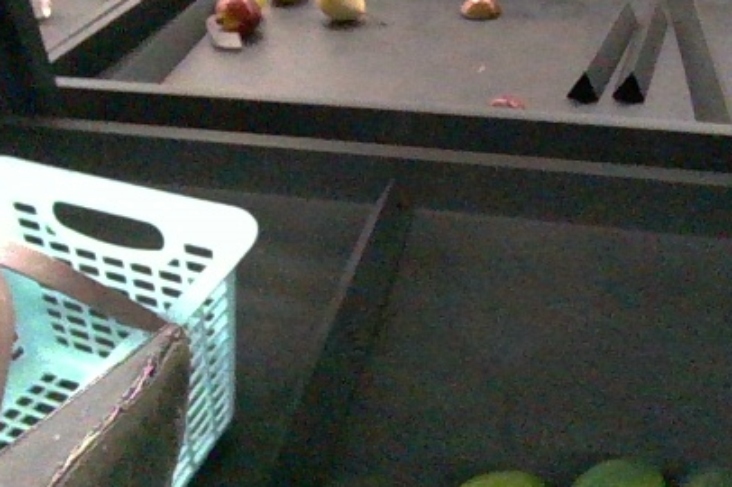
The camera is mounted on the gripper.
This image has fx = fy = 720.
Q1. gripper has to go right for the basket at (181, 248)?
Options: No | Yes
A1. No

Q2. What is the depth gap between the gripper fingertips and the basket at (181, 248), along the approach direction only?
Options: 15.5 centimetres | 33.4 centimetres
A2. 33.4 centimetres

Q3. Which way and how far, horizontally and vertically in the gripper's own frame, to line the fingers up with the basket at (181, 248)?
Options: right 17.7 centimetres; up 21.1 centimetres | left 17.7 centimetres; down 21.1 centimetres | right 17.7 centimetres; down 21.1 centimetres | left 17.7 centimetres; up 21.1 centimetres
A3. left 17.7 centimetres; down 21.1 centimetres

